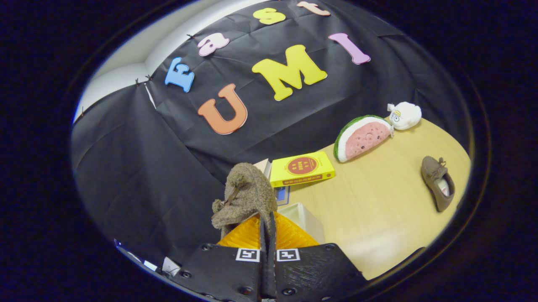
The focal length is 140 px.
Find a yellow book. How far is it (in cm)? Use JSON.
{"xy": [307, 168], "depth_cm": 56.1}
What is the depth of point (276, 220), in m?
0.120
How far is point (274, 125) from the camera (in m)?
0.822
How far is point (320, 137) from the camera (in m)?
0.829
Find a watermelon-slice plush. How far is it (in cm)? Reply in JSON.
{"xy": [368, 129], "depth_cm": 46.8}
